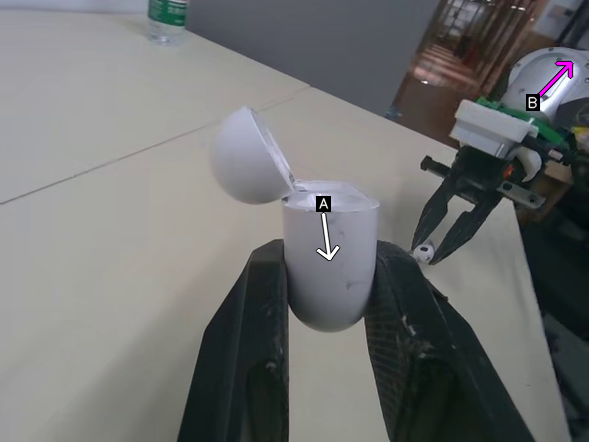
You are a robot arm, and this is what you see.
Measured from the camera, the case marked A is 0.073 metres away.
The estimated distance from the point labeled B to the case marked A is 0.307 metres.
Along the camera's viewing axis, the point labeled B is 0.269 metres out.
